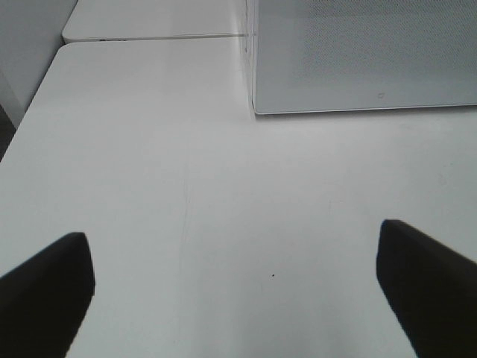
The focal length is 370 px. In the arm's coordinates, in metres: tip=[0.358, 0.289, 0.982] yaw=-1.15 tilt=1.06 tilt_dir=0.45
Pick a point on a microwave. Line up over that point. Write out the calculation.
Microwave: pixel (320, 55)
Where the gripper would land: below the image
Error right in the image ≈ 0.099 m
Error up in the image ≈ 0.340 m
Image right, in the arm's axes = (cos(yaw), sin(yaw)) = (cos(-1.15), sin(-1.15)) = (0.408, -0.913)
Image up, in the arm's axes = (-sin(yaw), cos(yaw)) = (0.913, 0.408)
Move = error right × image right + error up × image up = 0.099 × (0.408, -0.913) + 0.340 × (0.913, 0.408) = (0.351, 0.048) m
Target = tip + move = (0.358, 0.289) + (0.351, 0.048) = (0.709, 0.337) m
Distance to move = √(0.351² + 0.048²) = 0.354 m
Lined up before moving (within 0.02 m)? 0.354 ≥ 0.02, so no
